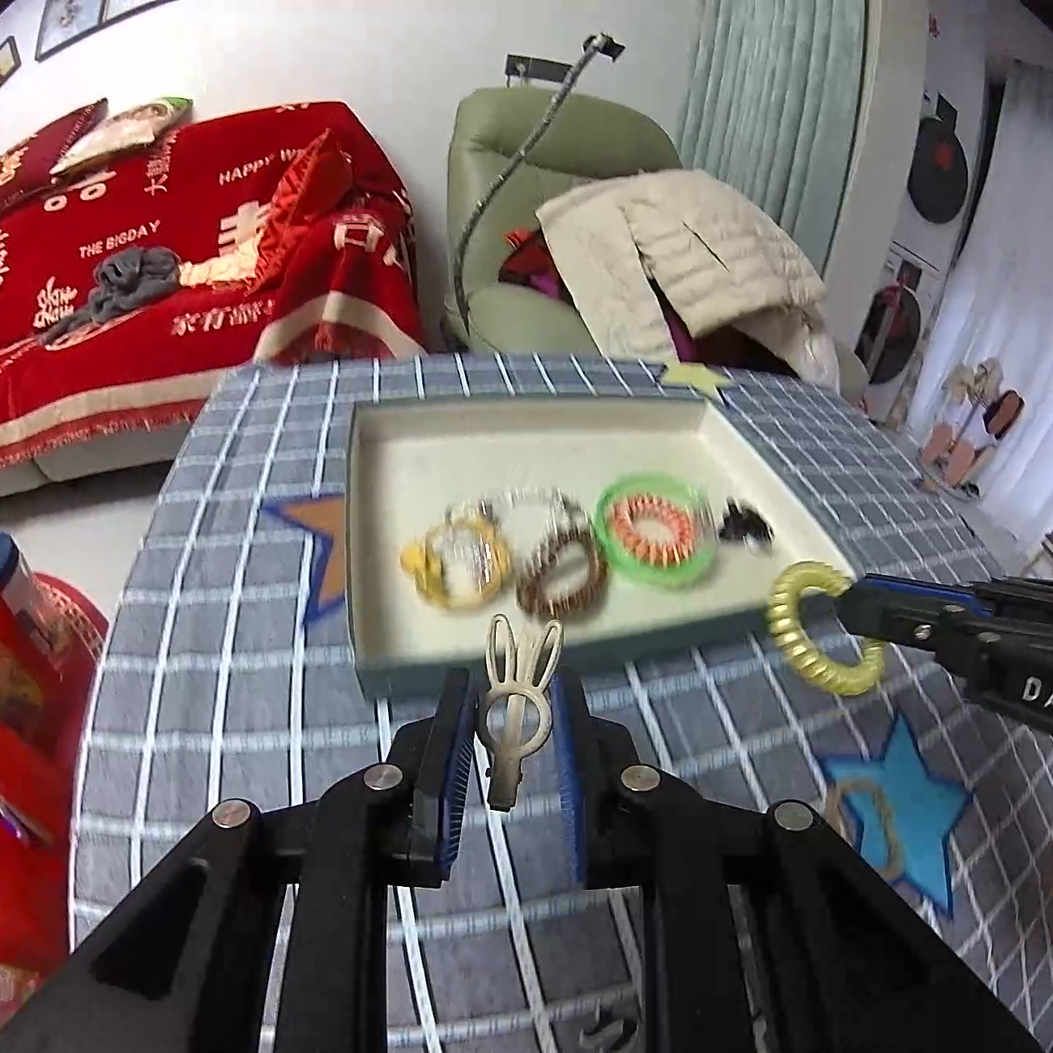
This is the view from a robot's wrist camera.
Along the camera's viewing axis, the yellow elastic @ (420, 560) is 25.7cm out.
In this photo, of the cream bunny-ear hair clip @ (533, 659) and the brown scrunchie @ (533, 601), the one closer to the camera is the cream bunny-ear hair clip.
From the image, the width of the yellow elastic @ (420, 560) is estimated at 5.1cm.
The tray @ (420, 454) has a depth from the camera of 34.0cm.
